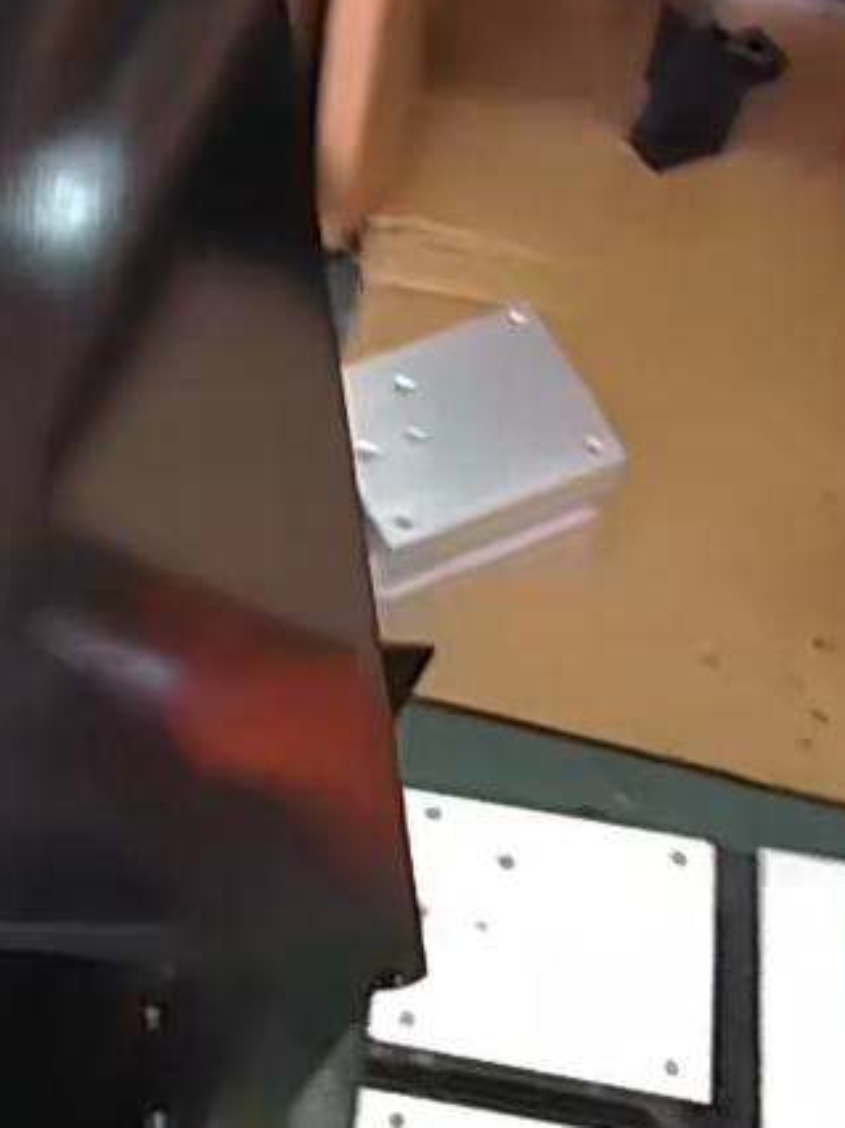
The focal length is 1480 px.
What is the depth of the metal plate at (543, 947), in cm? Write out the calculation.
Edges: (371, 1008), (712, 1067)
Actual span ≈ 7.6 cm
Span in pixels = √((712 - 371)² + (1067 - 1008)²) = 346 px
Depth = focal length × actual span / span in pixels = 1480 × 7.6 / 346 = 32.5 cm
